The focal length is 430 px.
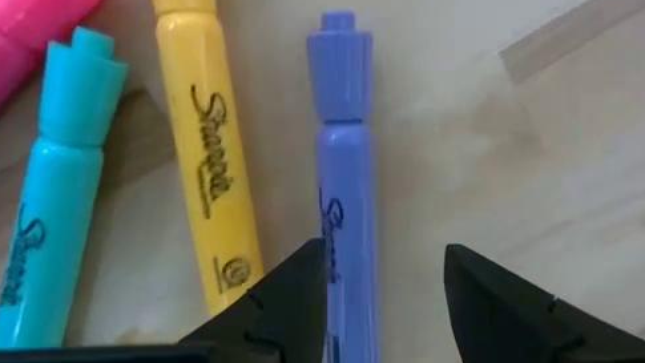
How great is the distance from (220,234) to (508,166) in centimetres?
8.9

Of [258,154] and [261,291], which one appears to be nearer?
[261,291]

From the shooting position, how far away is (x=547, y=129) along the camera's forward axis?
0.130 m

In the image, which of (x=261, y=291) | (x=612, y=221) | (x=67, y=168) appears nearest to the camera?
(x=261, y=291)

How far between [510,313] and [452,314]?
2.8 centimetres

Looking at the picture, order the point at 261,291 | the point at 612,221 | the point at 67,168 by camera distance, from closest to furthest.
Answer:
the point at 261,291 < the point at 67,168 < the point at 612,221

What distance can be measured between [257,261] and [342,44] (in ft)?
0.207

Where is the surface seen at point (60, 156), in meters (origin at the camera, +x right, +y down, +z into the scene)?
(-0.066, -0.006, 0.113)

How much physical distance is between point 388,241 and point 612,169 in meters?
0.077

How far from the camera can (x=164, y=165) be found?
0.127m

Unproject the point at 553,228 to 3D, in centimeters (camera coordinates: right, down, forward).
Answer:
(7.6, 1.5, 13.6)

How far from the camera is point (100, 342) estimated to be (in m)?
0.137

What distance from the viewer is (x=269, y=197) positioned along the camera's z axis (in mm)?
130

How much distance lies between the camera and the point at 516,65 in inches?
4.97

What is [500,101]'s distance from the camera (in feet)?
0.420

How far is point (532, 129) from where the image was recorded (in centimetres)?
13.0

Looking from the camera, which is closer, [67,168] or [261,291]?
[261,291]

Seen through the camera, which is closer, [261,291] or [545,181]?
[261,291]

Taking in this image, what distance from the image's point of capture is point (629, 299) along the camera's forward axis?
143 mm

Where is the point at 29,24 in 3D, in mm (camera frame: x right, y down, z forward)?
(-70, -38, 108)

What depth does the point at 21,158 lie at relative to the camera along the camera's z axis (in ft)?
0.412

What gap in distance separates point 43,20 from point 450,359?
152 millimetres

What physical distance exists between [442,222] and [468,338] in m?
0.050
